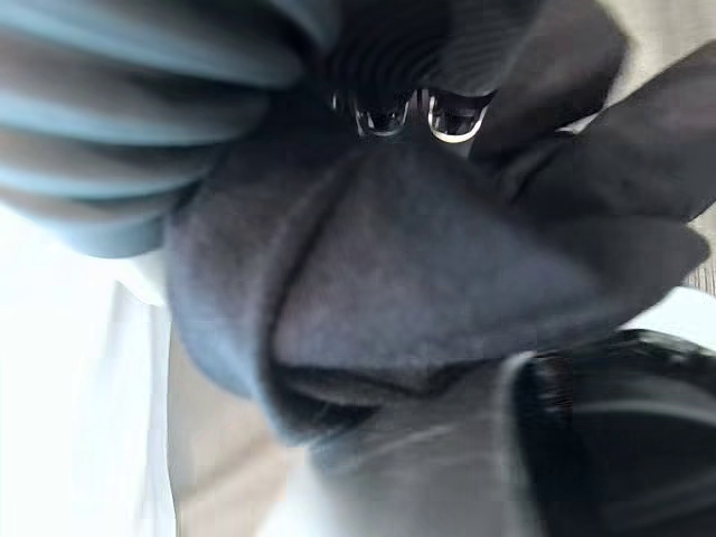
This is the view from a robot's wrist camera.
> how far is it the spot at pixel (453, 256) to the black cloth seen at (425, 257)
Best guess: 0.2 inches.
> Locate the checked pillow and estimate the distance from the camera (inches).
I can't spot any checked pillow.
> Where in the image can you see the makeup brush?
I don't see a makeup brush.
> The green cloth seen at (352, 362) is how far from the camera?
I'd need a view that shows the green cloth, and this one doesn't.
